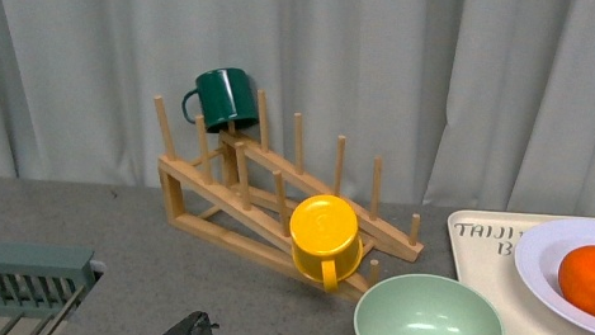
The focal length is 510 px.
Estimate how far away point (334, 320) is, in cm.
54.1
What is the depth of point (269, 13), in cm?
62.7
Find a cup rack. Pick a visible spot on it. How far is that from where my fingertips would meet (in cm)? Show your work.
Where the fingertips would meet: pixel (420, 330), depth ≈ 10.2 cm
Cup rack: pixel (245, 198), depth ≈ 59.7 cm
Forward = object depth - fingertip depth = 59.7 - 10.2 = 49.5 cm
Right of the fingertips ≈ -15.6 cm
Down from the fingertips ≈ -6.6 cm
Distance = sqrt(forward^2 + right^2 + down^2) = sqrt(49.5^2 + (-15.6)^2 + (-6.6)^2) = 52.3 cm
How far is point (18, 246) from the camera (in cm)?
61.2
